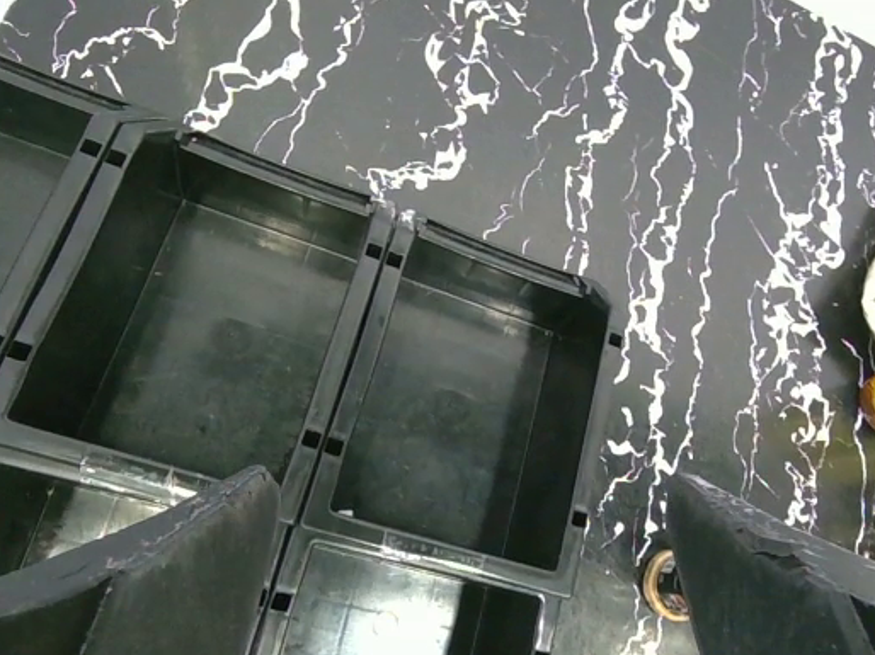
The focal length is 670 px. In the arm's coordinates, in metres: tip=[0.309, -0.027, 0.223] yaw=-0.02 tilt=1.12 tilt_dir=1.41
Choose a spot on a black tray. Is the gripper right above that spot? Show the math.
Black tray: pixel (188, 332)
Where the gripper would land: (362, 522)
Gap right in the image: about -0.095 m
Gap up in the image: about 0.093 m
Image right, in the arm's axes = (cos(yaw), sin(yaw)) = (cos(-0.02), sin(-0.02)) = (1.000, -0.020)
Image up, in the arm's axes = (-sin(yaw), cos(yaw)) = (0.020, 1.000)
Move = gap right * image right + gap up * image up = -0.095 * (1.000, -0.020) + 0.093 * (0.020, 1.000) = (-0.093, 0.095) m
Goal = tip + move = (0.309, -0.027) + (-0.093, 0.095) = (0.216, 0.068) m
Distance to move = sqrt((-0.093)^2 + 0.095^2) = 0.133 m
Lined up (within 0.02 m)? 0.133 >= 0.02, so no
